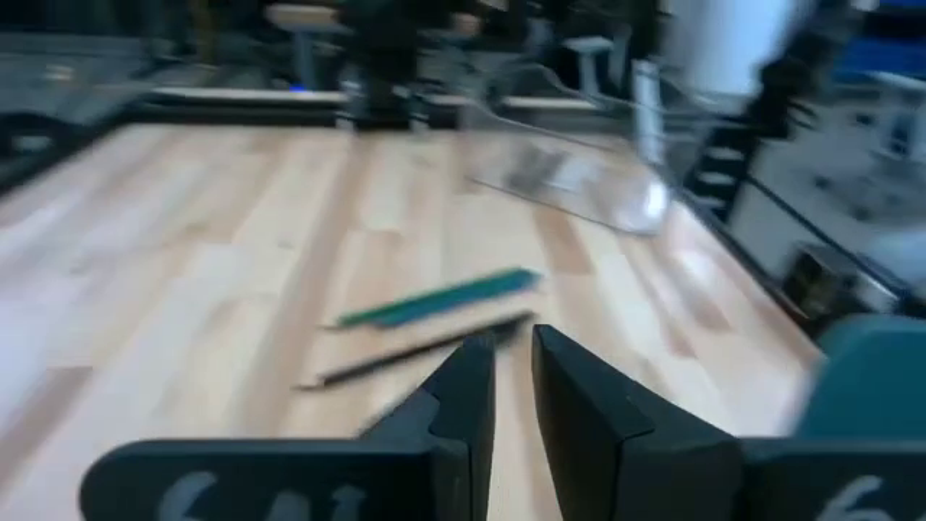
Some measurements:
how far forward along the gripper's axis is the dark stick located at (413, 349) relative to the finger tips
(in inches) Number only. 7.6
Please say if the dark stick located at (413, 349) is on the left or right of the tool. left
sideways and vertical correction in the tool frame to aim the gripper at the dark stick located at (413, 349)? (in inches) left: 1.9, then down: 4.4
